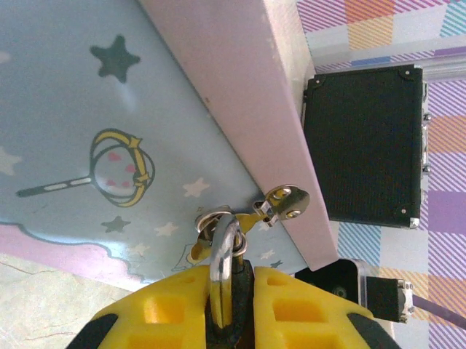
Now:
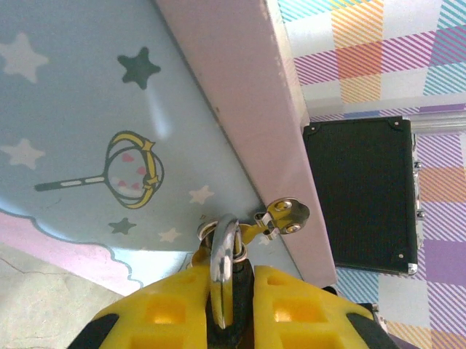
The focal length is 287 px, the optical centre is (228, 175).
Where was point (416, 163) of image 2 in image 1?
[426, 115]
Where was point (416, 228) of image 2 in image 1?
[420, 183]
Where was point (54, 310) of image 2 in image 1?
[67, 301]
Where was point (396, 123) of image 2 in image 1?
[407, 72]
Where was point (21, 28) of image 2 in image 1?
out of view
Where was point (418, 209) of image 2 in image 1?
[424, 162]
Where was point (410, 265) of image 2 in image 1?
[412, 219]
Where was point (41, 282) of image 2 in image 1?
[51, 279]
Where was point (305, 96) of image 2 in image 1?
[309, 44]
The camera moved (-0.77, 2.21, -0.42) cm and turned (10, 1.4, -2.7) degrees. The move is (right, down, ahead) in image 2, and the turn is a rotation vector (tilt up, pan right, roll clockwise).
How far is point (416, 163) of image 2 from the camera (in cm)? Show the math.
Match in image 1: (426, 115)
Lens distortion: small
Corrected for the turn = (426, 115) rotated by (-10, -1.4, 2.7) degrees = (414, 175)
Shift in y = 175 - 163 = 12 px
Pixels from centre = 175 - 175 = 0 px
Depth = (focal length · move down - pixels from centre · move ahead) / shift = (287 · 2.21 - 0 · (-0.42)) / 12 = (634.27 - 0) / 12 = 634.27 / 12 = 52.9 cm
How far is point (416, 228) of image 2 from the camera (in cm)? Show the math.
Match in image 1: (420, 183)
Lens distortion: small
Corrected for the turn = (420, 183) rotated by (-10, -1.4, 2.7) degrees = (412, 242)
Shift in y = 242 - 228 = 14 px
Pixels from centre = 242 - 175 = 67 px
Depth = (focal length · move down - pixels from centre · move ahead) / shift = (287 · 2.21 - 67 · (-0.42)) / 14 = (634.27 - (-28.14)) / 14 = 662.41 / 14 = 47.3 cm
